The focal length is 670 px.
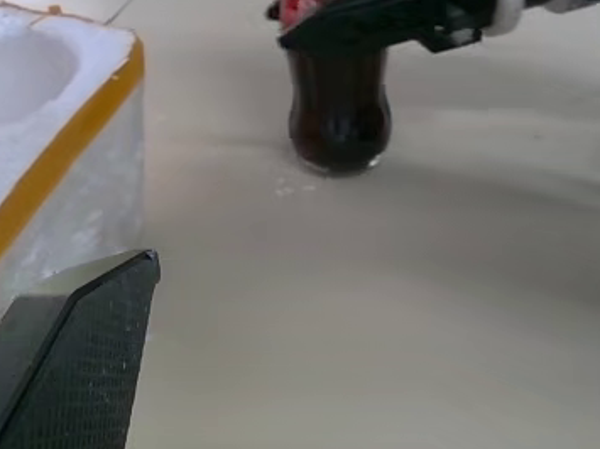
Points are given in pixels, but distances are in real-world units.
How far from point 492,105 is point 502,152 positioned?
0.174 ft

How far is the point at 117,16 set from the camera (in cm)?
51.4

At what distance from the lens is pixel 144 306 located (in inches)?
3.86

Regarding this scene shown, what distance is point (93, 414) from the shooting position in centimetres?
7.8

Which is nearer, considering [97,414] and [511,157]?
[97,414]

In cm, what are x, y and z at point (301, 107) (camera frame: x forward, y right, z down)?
(34.1, 0.1, -6.0)

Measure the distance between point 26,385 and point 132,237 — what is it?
0.24m

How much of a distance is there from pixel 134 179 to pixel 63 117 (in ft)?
0.21

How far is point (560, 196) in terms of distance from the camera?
0.35m

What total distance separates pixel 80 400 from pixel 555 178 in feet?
1.11

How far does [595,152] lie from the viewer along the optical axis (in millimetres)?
386

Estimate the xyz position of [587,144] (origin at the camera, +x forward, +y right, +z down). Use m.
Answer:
(0.391, 0.172, -0.048)

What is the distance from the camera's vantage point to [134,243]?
0.986 ft

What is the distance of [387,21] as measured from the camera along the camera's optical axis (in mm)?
303

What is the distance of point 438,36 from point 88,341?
272 millimetres

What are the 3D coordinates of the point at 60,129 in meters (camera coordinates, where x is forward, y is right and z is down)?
(0.221, -0.078, -0.031)

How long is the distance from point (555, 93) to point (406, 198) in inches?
6.34

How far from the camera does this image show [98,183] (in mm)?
250

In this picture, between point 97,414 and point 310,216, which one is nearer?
point 97,414

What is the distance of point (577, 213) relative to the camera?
342 millimetres
